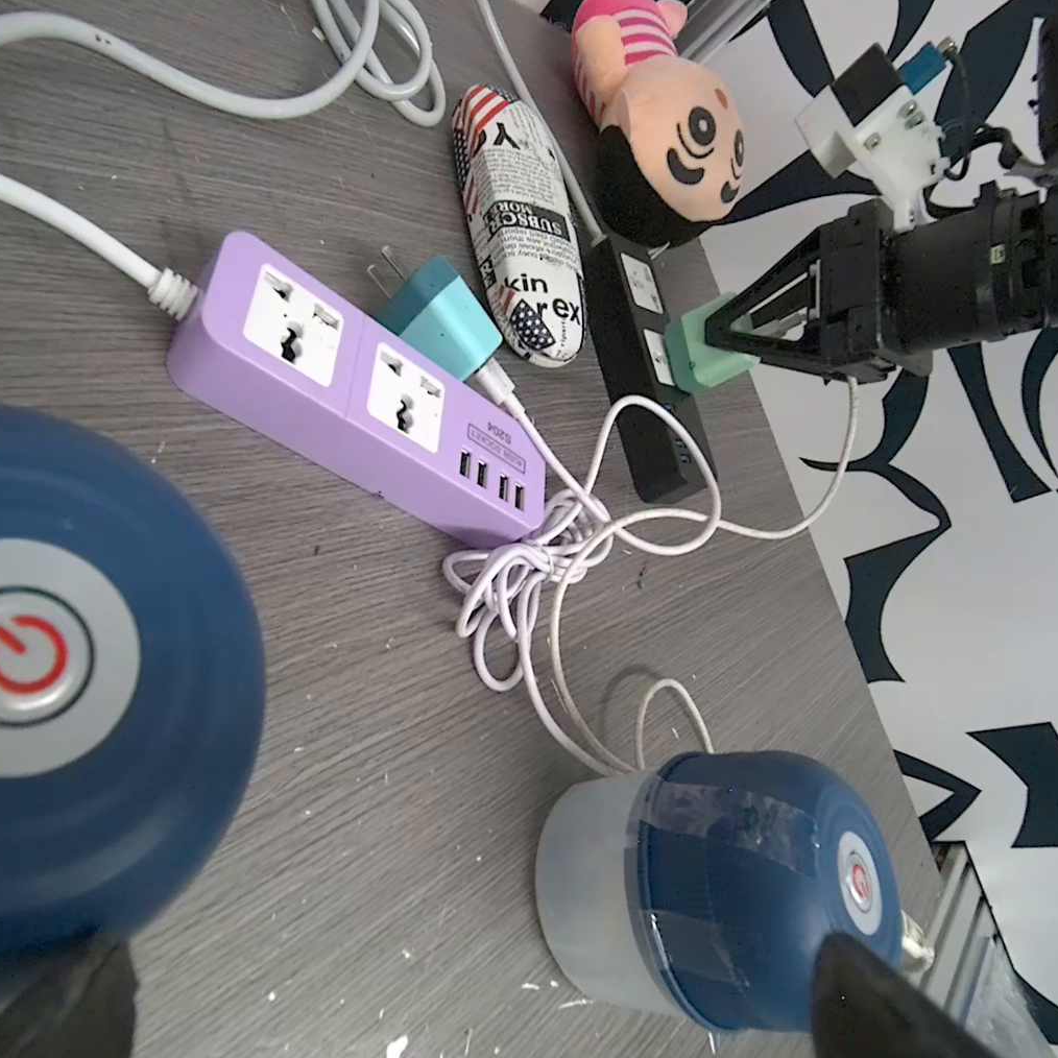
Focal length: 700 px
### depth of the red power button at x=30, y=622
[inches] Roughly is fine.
Roughly 4 in.

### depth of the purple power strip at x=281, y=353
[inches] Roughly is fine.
Roughly 10 in.

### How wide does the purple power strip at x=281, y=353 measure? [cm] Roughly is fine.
Somewhere near 6 cm.

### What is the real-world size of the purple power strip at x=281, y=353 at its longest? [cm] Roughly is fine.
It comes to about 16 cm.

